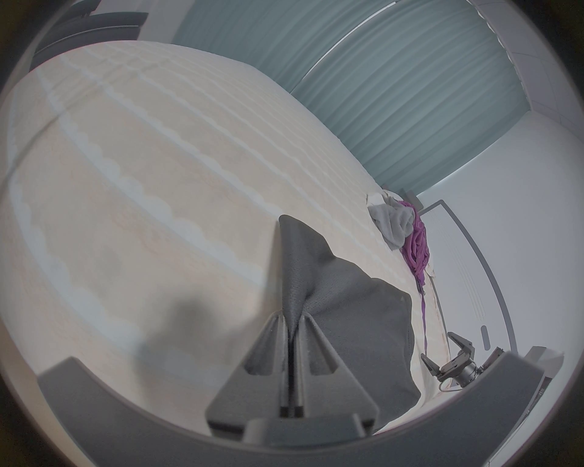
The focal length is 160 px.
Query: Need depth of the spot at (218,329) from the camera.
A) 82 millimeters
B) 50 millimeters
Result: A
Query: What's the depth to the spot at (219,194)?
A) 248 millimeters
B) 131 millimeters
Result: B
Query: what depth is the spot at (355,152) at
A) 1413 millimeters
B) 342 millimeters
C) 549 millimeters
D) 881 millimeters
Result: A
